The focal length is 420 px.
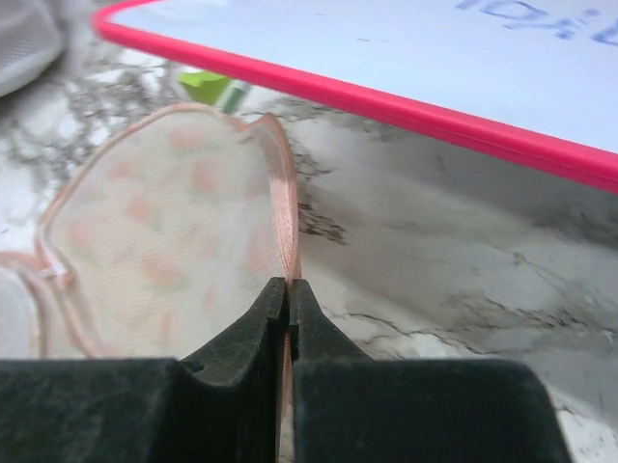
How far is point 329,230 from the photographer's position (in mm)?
279

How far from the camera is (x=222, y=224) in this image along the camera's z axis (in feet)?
0.94

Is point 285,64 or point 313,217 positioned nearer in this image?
point 285,64

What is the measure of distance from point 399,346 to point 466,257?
6.7 cm

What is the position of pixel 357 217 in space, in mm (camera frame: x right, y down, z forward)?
(32, -9, 278)

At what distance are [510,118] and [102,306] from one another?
0.932 ft

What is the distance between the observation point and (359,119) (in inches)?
12.14

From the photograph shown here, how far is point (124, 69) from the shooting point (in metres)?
0.41

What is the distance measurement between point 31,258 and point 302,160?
23.0 cm

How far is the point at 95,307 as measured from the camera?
292 millimetres

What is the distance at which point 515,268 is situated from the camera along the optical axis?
23.9 centimetres

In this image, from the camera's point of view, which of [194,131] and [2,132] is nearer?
[194,131]

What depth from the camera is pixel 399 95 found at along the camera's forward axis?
103 mm

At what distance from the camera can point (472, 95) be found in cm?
10.4

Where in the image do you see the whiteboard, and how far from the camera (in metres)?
(474,68), 0.117 metres

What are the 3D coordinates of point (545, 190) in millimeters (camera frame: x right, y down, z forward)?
(143, -25, 252)

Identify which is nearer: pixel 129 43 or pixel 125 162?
pixel 129 43

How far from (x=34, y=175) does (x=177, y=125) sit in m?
0.16
